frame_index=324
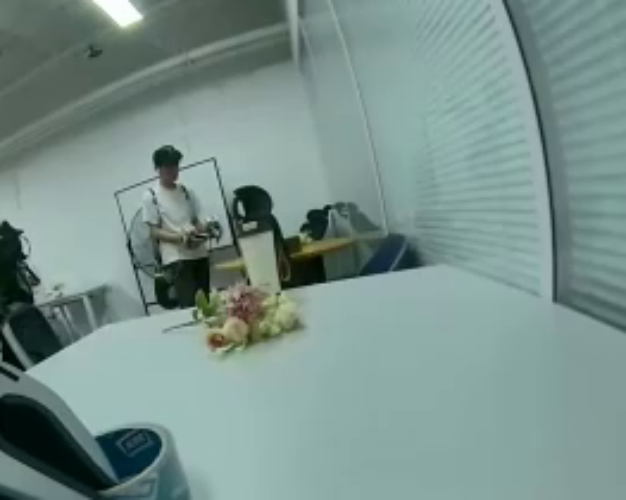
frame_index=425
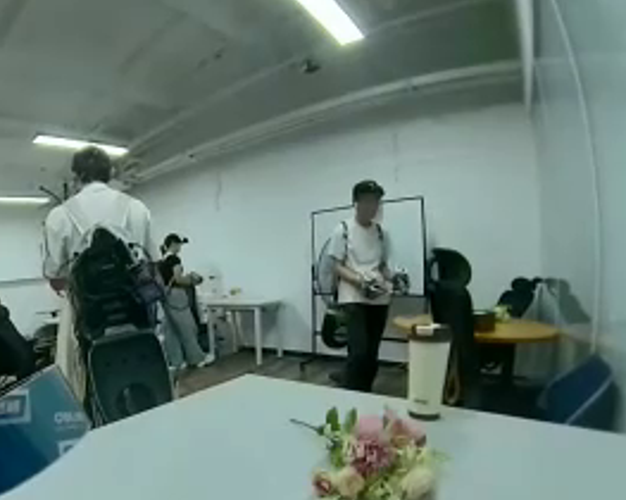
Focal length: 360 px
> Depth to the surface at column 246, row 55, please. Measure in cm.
419.1 cm
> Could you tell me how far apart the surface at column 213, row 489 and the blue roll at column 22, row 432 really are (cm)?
37.5 cm
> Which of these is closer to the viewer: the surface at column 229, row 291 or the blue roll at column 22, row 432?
the blue roll at column 22, row 432
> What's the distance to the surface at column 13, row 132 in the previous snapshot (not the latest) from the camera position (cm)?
358.8 cm
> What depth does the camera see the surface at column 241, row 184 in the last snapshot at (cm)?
486.5 cm
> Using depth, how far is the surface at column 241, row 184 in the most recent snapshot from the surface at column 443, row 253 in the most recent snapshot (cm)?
363.9 cm
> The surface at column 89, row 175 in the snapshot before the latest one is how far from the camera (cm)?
383.1 cm
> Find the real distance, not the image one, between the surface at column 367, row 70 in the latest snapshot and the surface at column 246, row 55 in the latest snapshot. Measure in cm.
134.2 cm
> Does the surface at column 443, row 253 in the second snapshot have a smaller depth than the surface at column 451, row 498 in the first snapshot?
no
